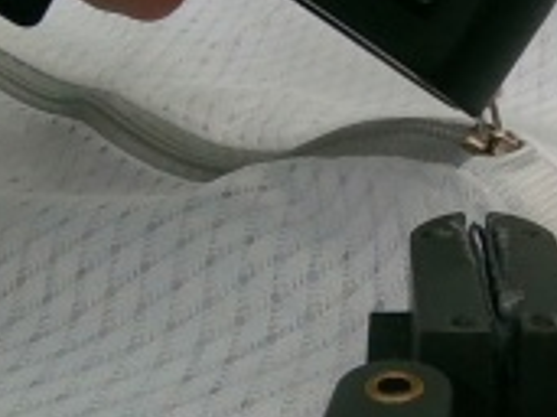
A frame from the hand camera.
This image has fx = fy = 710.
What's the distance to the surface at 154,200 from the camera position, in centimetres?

18

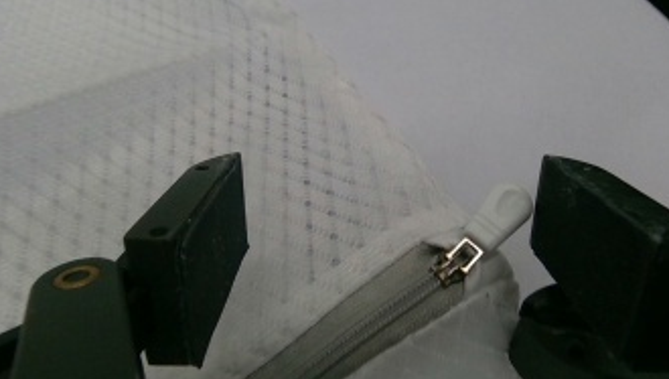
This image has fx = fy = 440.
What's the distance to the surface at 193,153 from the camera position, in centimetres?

15

